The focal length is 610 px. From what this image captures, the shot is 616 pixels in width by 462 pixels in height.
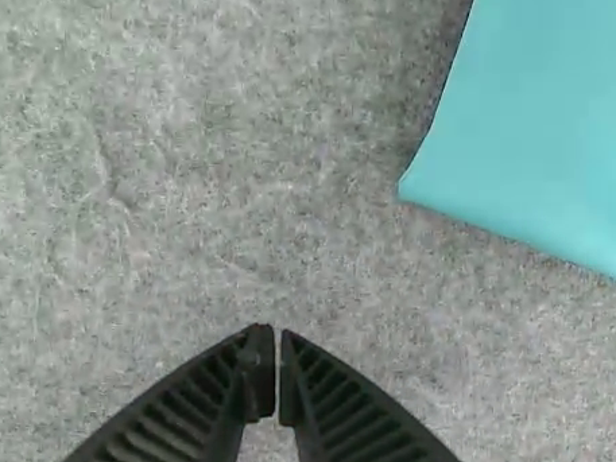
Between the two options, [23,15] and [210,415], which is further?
[23,15]

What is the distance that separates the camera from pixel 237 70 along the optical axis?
229 mm

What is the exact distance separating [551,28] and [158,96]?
13.9 centimetres

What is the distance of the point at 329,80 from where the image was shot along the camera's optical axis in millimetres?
232

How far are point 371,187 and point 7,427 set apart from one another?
18.1 centimetres

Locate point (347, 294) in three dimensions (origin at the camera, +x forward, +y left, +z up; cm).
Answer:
(25.1, -1.6, -2.6)

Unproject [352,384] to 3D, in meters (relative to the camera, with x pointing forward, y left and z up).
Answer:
(0.112, -0.008, -0.028)

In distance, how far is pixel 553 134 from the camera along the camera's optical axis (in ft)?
0.689

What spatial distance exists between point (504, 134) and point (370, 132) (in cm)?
5.1

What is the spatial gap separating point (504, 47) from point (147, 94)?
0.128 meters

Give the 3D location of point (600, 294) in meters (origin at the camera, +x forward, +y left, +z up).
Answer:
(0.259, -0.123, -0.027)

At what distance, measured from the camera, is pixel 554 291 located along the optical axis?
25.7 centimetres

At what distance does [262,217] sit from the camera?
242mm

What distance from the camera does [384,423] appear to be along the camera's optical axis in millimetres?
100

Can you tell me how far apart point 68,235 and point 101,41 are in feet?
0.245

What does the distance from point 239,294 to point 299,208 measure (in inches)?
1.70

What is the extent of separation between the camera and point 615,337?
26.3 centimetres

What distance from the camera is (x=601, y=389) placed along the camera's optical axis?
26.8 centimetres

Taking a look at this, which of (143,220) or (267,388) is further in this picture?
(143,220)

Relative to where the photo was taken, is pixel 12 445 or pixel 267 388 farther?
pixel 12 445

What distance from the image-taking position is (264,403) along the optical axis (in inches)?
4.94
